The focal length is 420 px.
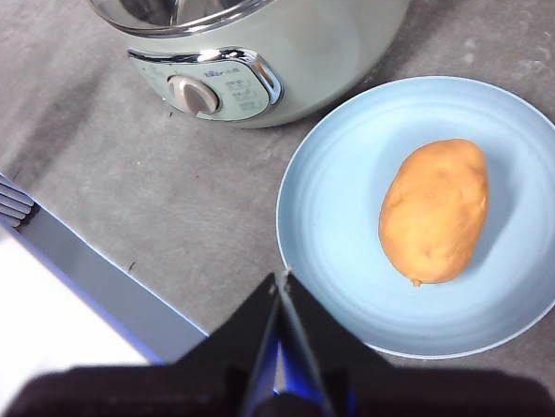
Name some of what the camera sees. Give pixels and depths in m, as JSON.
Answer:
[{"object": "plate", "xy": [348, 260], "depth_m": 0.311}]

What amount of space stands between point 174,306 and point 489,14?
35.4 cm

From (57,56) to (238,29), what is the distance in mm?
397

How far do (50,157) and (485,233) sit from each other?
45.1 centimetres

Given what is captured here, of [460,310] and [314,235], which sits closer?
[460,310]

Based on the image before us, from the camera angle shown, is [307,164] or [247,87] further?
[307,164]

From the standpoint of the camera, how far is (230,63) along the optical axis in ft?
0.91

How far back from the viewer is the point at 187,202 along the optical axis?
39.0 cm

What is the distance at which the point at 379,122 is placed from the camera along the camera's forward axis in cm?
33.5

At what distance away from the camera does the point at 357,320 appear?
0.29 m

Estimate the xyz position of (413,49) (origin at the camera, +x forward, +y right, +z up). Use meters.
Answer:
(0.357, 0.115, 0.135)

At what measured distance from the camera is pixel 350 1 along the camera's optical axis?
0.27 meters

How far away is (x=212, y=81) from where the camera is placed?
0.29 metres

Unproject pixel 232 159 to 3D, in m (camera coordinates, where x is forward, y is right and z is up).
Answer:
(0.388, -0.041, 0.045)

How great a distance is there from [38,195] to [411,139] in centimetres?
39.5

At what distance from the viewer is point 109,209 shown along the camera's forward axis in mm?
422

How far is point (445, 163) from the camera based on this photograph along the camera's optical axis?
25.4cm
